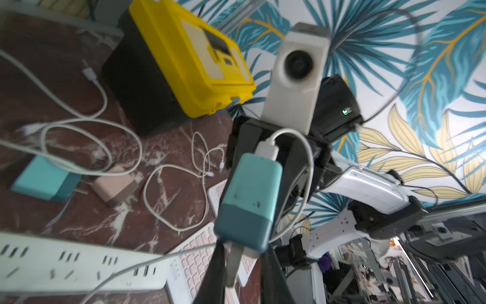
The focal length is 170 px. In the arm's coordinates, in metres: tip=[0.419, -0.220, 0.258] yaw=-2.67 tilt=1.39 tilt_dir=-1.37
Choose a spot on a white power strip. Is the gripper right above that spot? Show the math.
White power strip: at (44, 265)
Spot straight below the gripper: (75, 287)
Offset right in the image: about -0.035 m
Offset up in the image: about 0.013 m
Image right, in the arm's axes = (cos(yaw), sin(yaw)) = (cos(-2.67), sin(-2.67)) = (-0.891, -0.454)
Image up, in the arm's axes = (-sin(yaw), cos(yaw)) = (0.454, -0.891)
Move = offset right * image right + offset up * image up = -0.035 * (-0.891, -0.454) + 0.013 * (0.454, -0.891) = (0.037, 0.004) m
Goal = tip + move = (0.419, -0.220) + (0.037, 0.004) = (0.456, -0.216) m
Length of the move = sqrt(0.037^2 + 0.004^2) = 0.037 m
Lined up (within 0.02 m)? 0.037 >= 0.02, so no
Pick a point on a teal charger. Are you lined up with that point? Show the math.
Teal charger: at (243, 223)
Spot straight below the gripper: (75, 287)
Offset right in the image: about -0.020 m (as if seen from straight overhead; perspective puts the point's pixel right of the landing spot)
Offset up in the image: about 0.002 m
Image right, in the arm's axes = (cos(yaw), sin(yaw)) = (cos(-2.67), sin(-2.67)) = (-0.891, -0.454)
Image up, in the arm's axes = (-sin(yaw), cos(yaw)) = (0.454, -0.891)
Move = offset right * image right + offset up * image up = -0.020 * (-0.891, -0.454) + 0.002 * (0.454, -0.891) = (0.019, 0.007) m
Goal = tip + move = (0.419, -0.220) + (0.019, 0.007) = (0.438, -0.213) m
Length of the move = sqrt(0.019^2 + 0.007^2) = 0.02025 m
Lined up (within 0.02 m)? 0.02025 >= 0.02, so no
